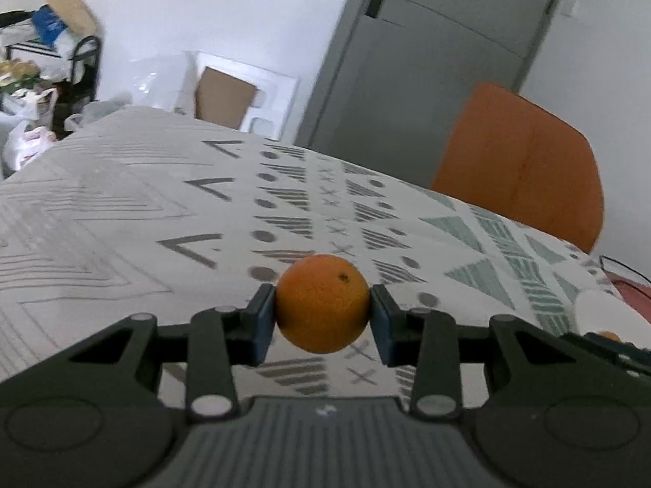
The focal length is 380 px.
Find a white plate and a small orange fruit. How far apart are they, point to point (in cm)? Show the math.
White plate: at (599, 310), depth ≈ 32.1 cm
Small orange fruit: at (321, 294), depth ≈ 13.2 cm
Offset across the image ≈ 30.4 cm
Depth offset = 32.1 - 13.2 = 18.9 cm
Distance = √(offset across the image² + depth offset²) = √(30.4² + 18.9²) = 35.8 cm
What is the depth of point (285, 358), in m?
0.205
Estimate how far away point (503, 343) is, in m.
0.082
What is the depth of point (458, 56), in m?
1.520
